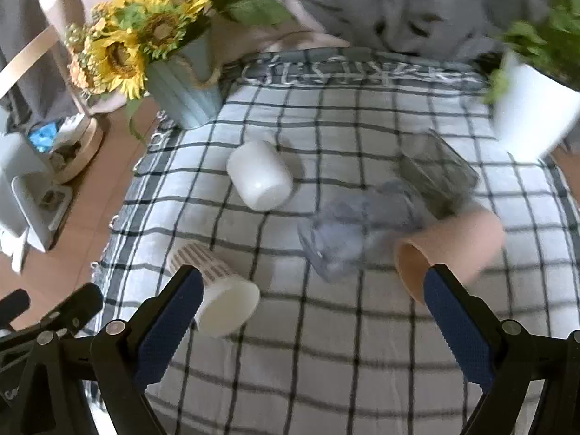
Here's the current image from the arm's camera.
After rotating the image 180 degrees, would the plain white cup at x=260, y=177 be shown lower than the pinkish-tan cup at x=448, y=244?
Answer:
Yes.
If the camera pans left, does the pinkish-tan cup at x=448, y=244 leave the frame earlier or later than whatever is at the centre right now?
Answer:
Earlier.
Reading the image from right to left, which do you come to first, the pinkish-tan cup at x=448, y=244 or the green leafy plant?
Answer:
The green leafy plant.
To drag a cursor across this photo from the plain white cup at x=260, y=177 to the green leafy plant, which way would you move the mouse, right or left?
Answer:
Right.
